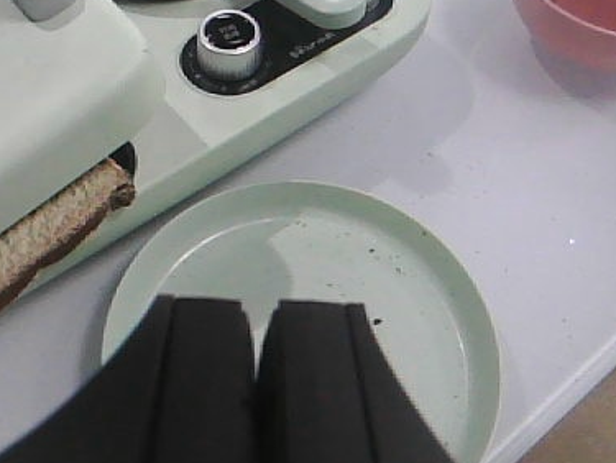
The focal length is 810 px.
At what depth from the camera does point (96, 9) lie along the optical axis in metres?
0.33

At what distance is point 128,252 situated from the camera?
42.5cm

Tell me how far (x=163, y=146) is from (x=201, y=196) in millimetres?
57

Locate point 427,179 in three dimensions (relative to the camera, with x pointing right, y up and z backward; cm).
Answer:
(6.9, 3.0, -47.1)

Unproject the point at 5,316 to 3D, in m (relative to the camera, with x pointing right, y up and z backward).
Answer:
(-0.151, -0.042, -0.401)

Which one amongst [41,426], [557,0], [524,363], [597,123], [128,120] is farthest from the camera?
[557,0]

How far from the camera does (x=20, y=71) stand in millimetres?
321

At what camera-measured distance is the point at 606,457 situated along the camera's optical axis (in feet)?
3.88

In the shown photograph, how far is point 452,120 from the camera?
1.623 feet

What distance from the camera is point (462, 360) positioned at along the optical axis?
411mm

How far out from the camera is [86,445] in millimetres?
78

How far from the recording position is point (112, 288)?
41.4cm

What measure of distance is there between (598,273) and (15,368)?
0.30 metres

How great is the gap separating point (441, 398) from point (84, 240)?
0.609 ft

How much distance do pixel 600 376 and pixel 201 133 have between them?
23.2 centimetres

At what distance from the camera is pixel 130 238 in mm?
428

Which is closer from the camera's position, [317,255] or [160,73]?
[160,73]

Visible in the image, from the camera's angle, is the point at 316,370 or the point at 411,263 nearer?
the point at 316,370

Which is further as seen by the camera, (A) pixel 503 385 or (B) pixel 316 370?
(A) pixel 503 385

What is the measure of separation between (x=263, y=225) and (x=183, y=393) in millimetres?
347

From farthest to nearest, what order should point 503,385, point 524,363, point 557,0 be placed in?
point 557,0 → point 524,363 → point 503,385

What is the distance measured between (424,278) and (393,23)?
5.67 inches

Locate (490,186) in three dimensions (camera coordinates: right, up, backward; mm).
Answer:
(104, 26, -472)
